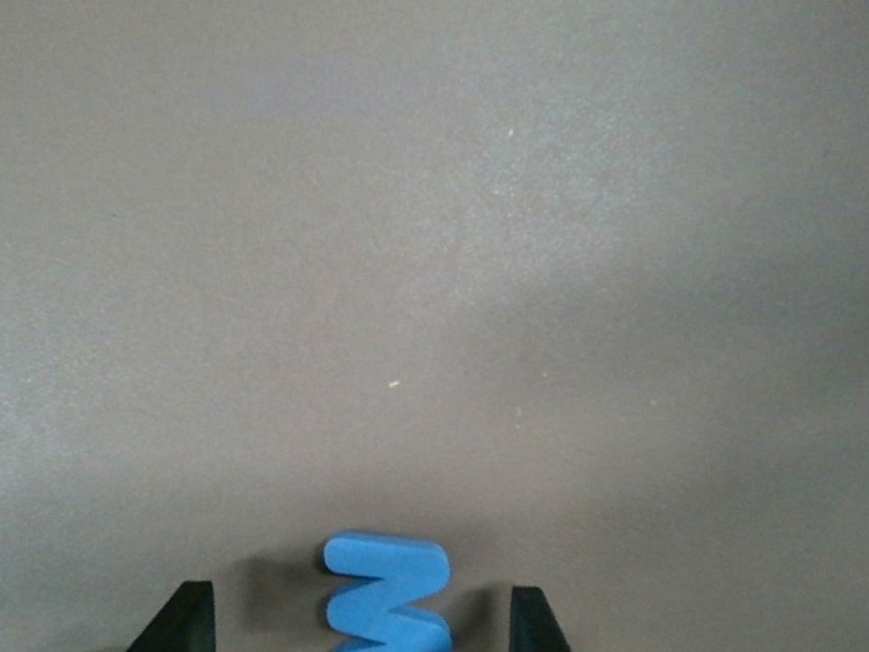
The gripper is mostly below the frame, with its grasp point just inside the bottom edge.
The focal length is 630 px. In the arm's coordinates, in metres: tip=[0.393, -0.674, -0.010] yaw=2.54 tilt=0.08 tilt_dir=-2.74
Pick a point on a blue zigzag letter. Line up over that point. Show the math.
Blue zigzag letter: pixel (401, 639)
Where the gripper would land: (361, 625)
Gap right in the picture ≈ 0.010 m
Gap up in the picture ≈ 0.000 m
Picture right, in the arm's axes = (cos(yaw), sin(yaw)) = (cos(2.54), sin(2.54)) = (-0.824, 0.566)
Picture up, in the arm's axes = (-sin(yaw), cos(yaw)) = (-0.566, -0.824)
Move = gap right * picture right + gap up * picture up = 0.010 * (-0.824, 0.566) + 0.000 * (-0.566, -0.824) = (-0.008, 0.006) m
Target = tip + move = (0.393, -0.674) + (-0.008, 0.006) = (0.385, -0.668) m
Length of the move = sqrt((-0.008)^2 + 0.006^2) = 0.010 m
Lined up before the move (within 0.02 m)? 0.010 < 0.02, so yes
